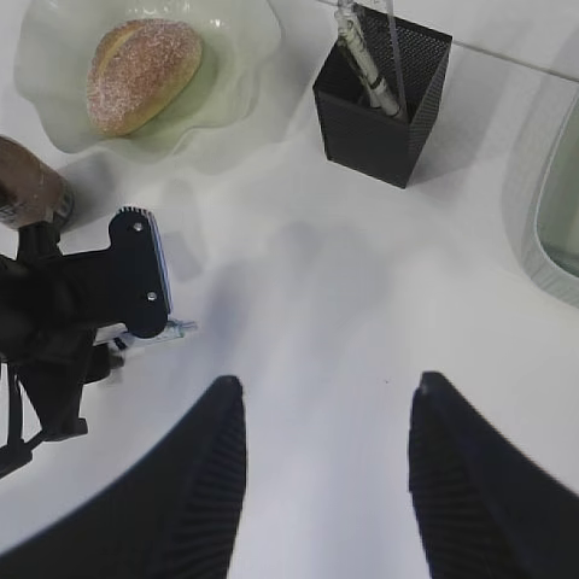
Where is the bread relative to my fingertips, in my own frame?
Answer:
5.3 in left, 0.7 in up, 15.5 in forward
Where is the ruler relative to my fingertips, in my own frame?
Answer:
2.3 in right, 1.2 in up, 13.8 in forward
Where is the pale green plate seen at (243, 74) relative to my fingertips, in my own frame?
Answer:
2.5 in left, 0.4 in up, 17.5 in forward
What is the distance that the fingertips are from the black pen holder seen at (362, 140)?
Answer:
13.2 in
Which direction and how far sideways to align the fingertips with the coffee bottle?
Answer:
8.7 in left
What's the range from the camera to the coffee bottle?
Answer:
16.6 in
